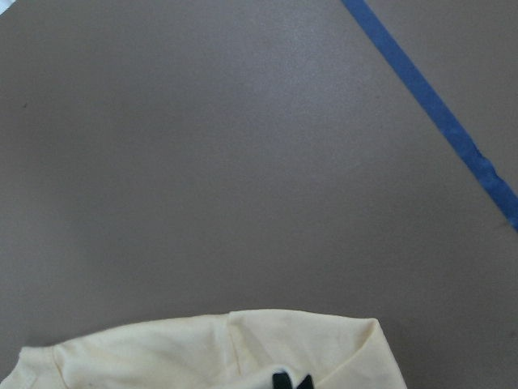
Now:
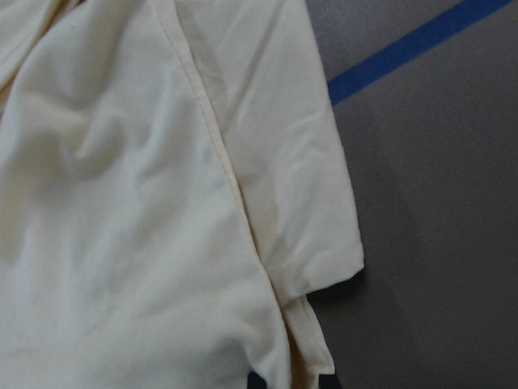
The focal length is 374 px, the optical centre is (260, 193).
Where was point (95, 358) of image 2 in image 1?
out of view
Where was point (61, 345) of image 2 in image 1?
out of view
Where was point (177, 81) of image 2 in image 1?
out of view
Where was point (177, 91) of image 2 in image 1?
out of view
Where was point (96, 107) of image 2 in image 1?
out of view
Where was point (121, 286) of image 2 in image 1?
out of view
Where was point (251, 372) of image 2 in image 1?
out of view
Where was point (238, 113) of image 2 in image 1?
out of view
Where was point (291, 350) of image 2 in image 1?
out of view
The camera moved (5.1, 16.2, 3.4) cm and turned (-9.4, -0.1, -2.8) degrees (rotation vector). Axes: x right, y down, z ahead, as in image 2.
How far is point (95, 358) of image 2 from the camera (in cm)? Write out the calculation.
Match in image 1: out of view, so can't triangulate
Depth by eye ≈ 17.1 cm
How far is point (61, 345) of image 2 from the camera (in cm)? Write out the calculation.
Match in image 1: out of view, so can't triangulate
Depth by eye ≈ 18.4 cm
